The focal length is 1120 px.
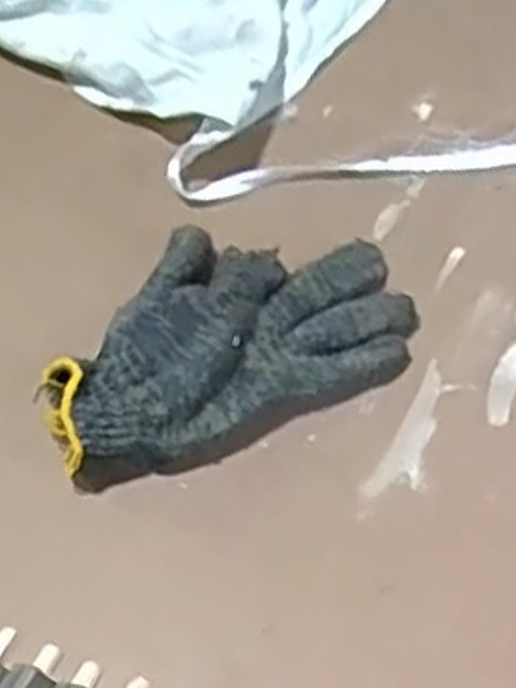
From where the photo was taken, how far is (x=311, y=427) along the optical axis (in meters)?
0.549

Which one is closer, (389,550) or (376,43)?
(389,550)

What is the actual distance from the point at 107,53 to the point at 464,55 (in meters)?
0.219

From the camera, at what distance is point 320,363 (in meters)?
0.557

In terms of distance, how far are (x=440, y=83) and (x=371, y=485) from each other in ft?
0.971

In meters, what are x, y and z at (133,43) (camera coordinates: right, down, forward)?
(-0.075, -0.178, 0.711)

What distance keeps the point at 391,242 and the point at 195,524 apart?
198 mm

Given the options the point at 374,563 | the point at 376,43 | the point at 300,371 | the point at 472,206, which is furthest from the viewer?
the point at 376,43

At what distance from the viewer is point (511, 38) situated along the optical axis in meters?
0.733

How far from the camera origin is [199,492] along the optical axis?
1.762 ft

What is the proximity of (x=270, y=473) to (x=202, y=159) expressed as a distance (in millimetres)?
213

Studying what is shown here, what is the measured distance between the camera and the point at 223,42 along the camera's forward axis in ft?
2.364

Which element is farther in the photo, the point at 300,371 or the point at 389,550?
the point at 300,371

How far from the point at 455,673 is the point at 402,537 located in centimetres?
6.9

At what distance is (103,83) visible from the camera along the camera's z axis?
2.350 ft

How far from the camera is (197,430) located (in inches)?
21.29

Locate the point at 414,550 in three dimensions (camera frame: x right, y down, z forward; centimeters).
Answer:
(7.1, 9.4, 50.1)

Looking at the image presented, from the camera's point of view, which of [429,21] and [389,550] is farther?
[429,21]

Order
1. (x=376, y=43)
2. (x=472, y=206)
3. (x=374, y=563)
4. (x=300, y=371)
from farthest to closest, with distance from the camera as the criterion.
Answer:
1. (x=376, y=43)
2. (x=472, y=206)
3. (x=300, y=371)
4. (x=374, y=563)

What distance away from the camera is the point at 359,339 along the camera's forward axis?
0.565m

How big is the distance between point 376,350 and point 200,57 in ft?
0.813

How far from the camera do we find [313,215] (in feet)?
2.079

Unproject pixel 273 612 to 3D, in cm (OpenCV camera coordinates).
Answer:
(0.7, 11.9, 48.8)
